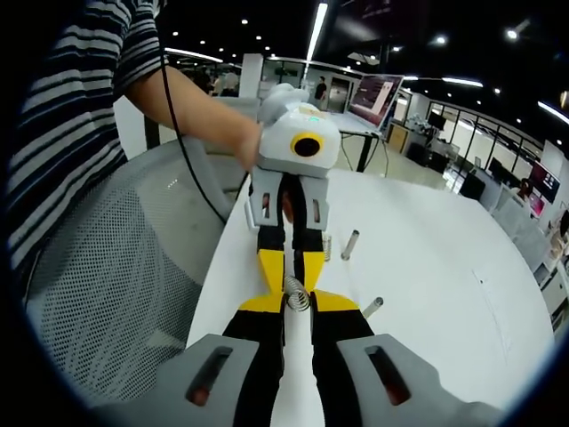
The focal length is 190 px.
(1) Which is the more faraway one, the spot at pixel x=396, y=83 or the spot at pixel x=209, y=135?
Solution: The spot at pixel x=396, y=83.
(2) Straight-line distance, the spot at pixel x=209, y=135 to the spot at pixel x=237, y=236?
Solution: 6.9 inches.
(3) How far is the spot at pixel x=163, y=168 from me, looking through this camera?
Solution: 8.8 inches.
(4) Where along the depth axis is the spot at pixel x=134, y=165, counting from the camera?
Solution: 6.8 inches.
(5) Estimate the distance that separates the spot at pixel x=213, y=239 and the spot at pixel x=403, y=131.
Solution: 215.2 inches.
(6) How far is it from the spot at pixel x=163, y=168 over to the spot at pixel x=134, y=165?
Solution: 2.0 inches.
